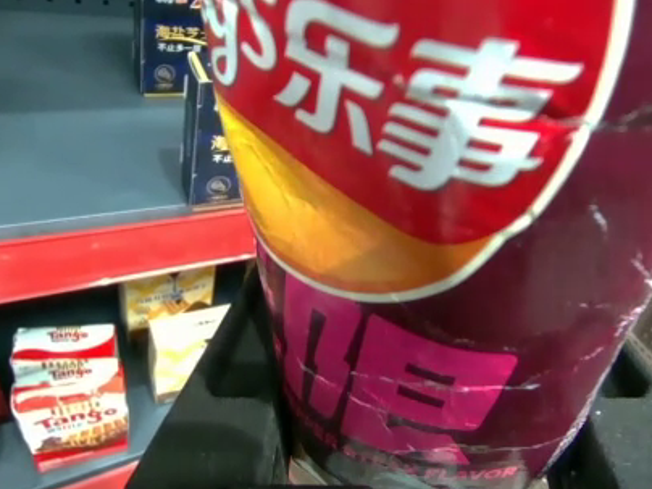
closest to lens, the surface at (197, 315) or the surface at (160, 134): The surface at (160, 134).
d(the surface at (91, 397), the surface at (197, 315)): 15 cm.
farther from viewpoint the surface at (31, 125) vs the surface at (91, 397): The surface at (91, 397).
